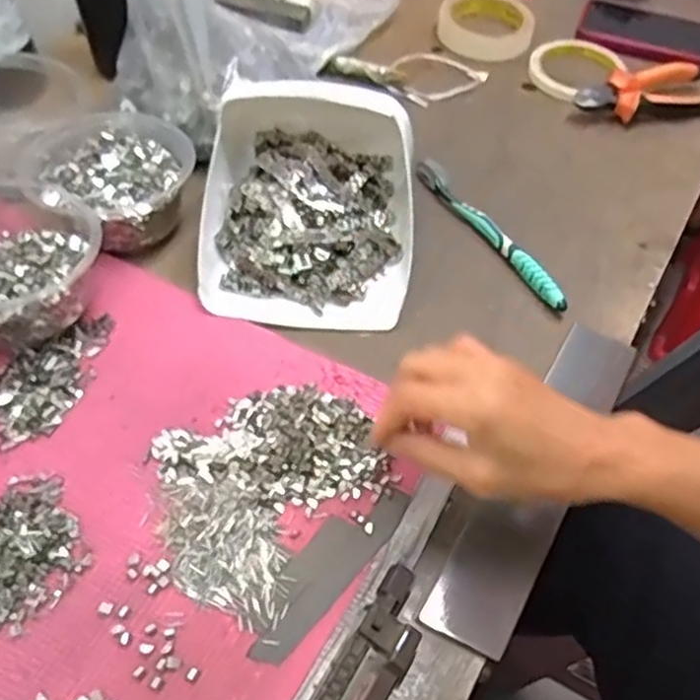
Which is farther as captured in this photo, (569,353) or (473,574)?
(569,353)

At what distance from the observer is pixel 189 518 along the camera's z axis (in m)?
0.410

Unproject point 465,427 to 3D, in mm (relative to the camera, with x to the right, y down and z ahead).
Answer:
(57, 38, 345)

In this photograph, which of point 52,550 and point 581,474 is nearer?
point 581,474

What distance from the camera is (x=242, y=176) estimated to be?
584 millimetres

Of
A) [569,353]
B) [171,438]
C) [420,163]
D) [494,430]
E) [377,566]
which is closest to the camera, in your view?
[494,430]

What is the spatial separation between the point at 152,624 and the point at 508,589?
0.642 ft

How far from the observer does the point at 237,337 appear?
1.634ft

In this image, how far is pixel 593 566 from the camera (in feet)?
1.861

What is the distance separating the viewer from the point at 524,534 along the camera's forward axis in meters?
0.414

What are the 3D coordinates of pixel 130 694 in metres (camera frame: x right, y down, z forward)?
(-0.109, 0.171, 0.352)

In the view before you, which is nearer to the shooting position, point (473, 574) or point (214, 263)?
point (473, 574)

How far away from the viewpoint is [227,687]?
35.6cm

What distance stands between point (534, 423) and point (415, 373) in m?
0.069

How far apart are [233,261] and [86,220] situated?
9.9 centimetres

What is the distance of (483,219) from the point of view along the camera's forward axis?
57.2cm

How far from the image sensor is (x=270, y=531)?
405 millimetres

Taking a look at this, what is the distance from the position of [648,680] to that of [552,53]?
0.591m

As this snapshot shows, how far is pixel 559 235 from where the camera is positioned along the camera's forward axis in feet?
1.876

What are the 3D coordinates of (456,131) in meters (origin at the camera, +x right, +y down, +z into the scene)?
(0.096, -0.192, 0.640)

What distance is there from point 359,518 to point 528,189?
0.333 metres

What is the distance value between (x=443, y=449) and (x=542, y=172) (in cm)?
34.3

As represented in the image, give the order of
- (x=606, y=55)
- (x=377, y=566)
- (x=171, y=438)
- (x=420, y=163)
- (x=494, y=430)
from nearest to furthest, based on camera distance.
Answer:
(x=494, y=430) < (x=377, y=566) < (x=171, y=438) < (x=420, y=163) < (x=606, y=55)
